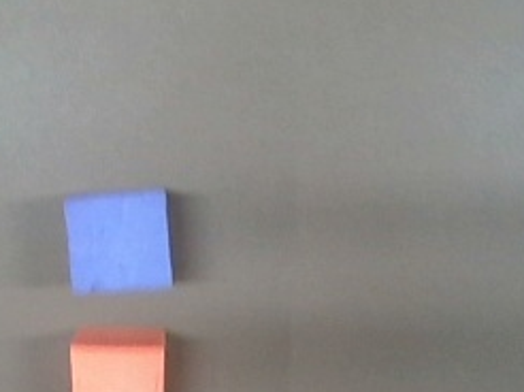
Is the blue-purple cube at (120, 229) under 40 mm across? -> No
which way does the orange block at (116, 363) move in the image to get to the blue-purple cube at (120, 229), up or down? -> Up
